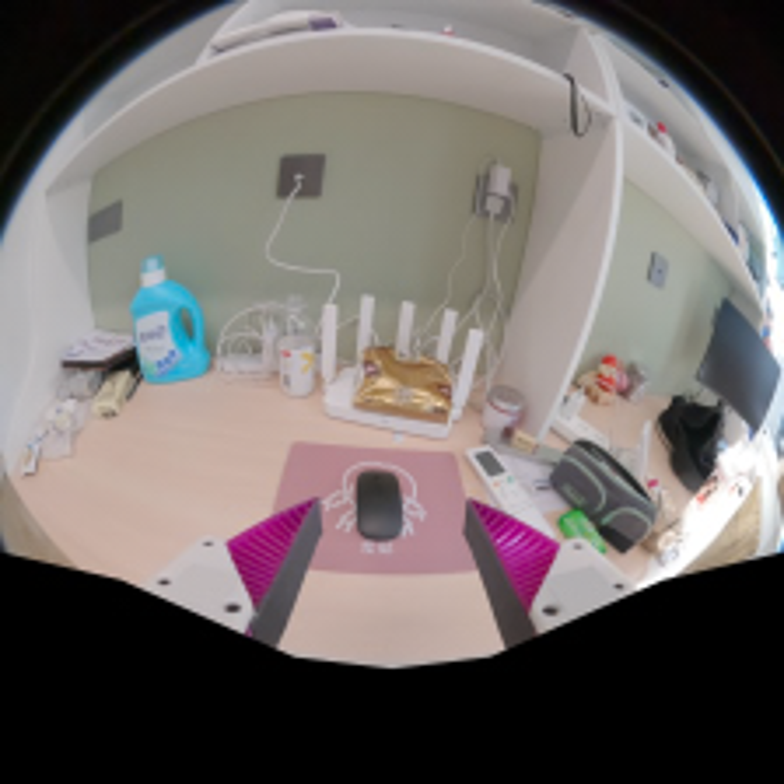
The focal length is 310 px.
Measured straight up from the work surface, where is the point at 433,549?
0.0 cm.
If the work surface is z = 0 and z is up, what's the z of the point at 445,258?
26.0 cm.
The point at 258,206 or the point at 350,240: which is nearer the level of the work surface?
The point at 350,240.
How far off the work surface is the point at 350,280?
19.4 cm.
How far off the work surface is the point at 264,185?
39.2 cm.
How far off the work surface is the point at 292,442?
0.0 cm.
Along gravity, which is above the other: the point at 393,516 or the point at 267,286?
The point at 267,286.
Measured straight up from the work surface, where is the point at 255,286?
17.5 cm.
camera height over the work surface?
34.4 cm.
